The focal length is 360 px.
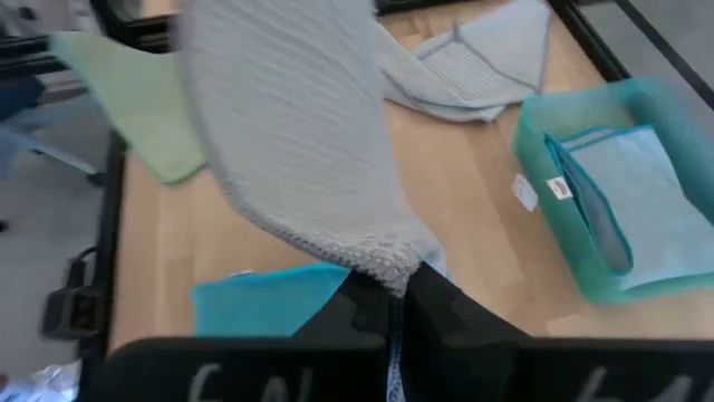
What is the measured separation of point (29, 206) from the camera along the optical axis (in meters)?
1.506

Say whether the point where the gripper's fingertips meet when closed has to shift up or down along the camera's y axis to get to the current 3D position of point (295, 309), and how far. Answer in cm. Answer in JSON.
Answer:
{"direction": "down", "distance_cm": 10.3}

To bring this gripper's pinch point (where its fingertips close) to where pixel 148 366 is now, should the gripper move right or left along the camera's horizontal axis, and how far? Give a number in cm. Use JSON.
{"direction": "left", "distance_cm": 3.0}

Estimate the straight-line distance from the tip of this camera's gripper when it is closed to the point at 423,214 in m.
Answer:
0.354

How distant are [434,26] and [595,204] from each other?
0.395 meters

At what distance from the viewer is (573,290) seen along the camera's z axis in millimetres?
406

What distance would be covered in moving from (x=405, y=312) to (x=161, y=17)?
0.727 meters

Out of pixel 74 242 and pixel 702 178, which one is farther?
pixel 74 242

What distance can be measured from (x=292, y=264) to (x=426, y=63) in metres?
0.365

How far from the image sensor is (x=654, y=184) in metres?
0.439

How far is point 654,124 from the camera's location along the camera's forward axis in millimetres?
463

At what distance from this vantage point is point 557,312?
396 millimetres

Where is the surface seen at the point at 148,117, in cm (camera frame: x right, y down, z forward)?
(-30.5, -12.4, 53.3)

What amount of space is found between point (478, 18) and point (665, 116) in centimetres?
31.2

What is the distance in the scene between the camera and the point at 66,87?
1.649m

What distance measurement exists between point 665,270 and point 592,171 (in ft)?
0.454

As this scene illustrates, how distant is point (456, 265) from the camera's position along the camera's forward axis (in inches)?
16.70

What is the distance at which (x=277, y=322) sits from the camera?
15.79 inches

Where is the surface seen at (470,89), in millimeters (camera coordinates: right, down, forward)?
(169, -164, 531)

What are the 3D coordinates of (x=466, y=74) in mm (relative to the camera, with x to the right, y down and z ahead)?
(169, -192, 548)

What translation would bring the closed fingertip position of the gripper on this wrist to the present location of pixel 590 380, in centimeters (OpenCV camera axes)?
(1.3, -0.1, -7.4)

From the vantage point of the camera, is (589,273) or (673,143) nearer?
(589,273)

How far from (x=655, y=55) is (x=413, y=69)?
1708 millimetres

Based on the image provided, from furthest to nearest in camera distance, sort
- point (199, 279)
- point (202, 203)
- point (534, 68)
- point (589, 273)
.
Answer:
point (534, 68) > point (202, 203) > point (199, 279) > point (589, 273)

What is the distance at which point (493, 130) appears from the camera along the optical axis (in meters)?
0.511

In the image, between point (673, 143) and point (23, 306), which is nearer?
point (673, 143)

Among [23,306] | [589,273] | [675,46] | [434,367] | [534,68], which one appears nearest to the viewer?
[434,367]
